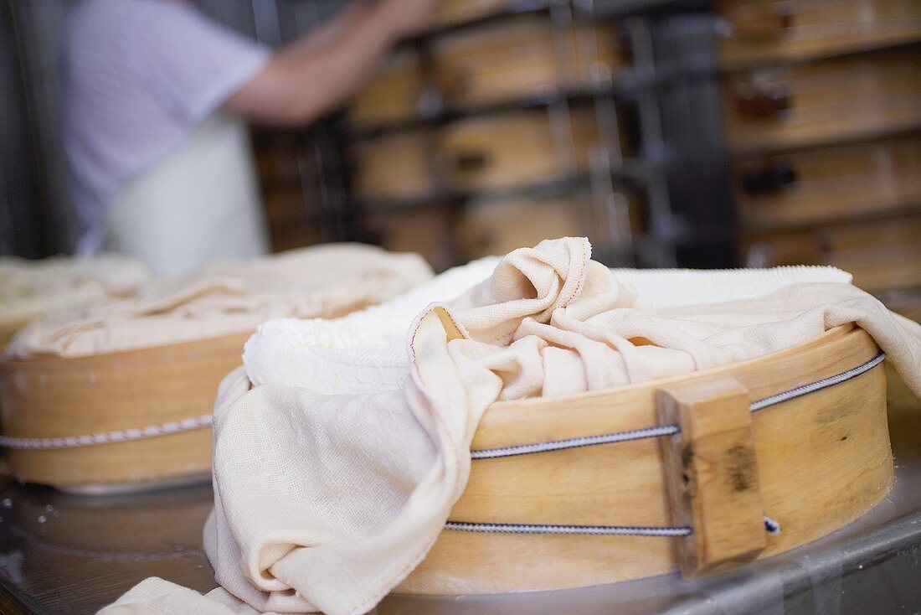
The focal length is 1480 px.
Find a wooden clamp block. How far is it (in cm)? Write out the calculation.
Position in the image: (712, 473)
Edges: (702, 381), (724, 567)
Span in the image = √((724 - 702)² + (567 - 381)²) = 187 px
Real span ≈ 13.6 cm
Distance = focal length × real span / span in the image = 1480 × 13.6 / 187 = 107.6 cm
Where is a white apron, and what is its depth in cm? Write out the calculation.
Position in the image: (192, 204)
Edges: (131, 255), (251, 155)
Span in the image = √((251 - 131)² + (255 - 155)²) = 156 px
Real span ≈ 28.3 cm
Distance = focal length × real span / span in the image = 1480 × 28.3 / 156 = 268.5 cm
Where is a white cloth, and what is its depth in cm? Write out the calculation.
Position in the image: (386, 322)
Edges: (243, 359), (841, 271)
Span in the image = √((841 - 243)² + (359 - 271)²) = 604 px
Real span ≈ 55.3 cm
Distance = focal length × real span / span in the image = 1480 × 55.3 / 604 = 135.5 cm
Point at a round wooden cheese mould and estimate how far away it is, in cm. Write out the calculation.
Position in the image: (640, 478)
Edges: (401, 585), (883, 411)
Span in the image = √((883 - 401)² + (585 - 411)²) = 512 px
Real span ≈ 38.6 cm
Distance = focal length × real span / span in the image = 1480 × 38.6 / 512 = 111.6 cm
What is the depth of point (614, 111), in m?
2.890
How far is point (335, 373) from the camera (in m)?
1.252
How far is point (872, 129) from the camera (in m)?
2.594
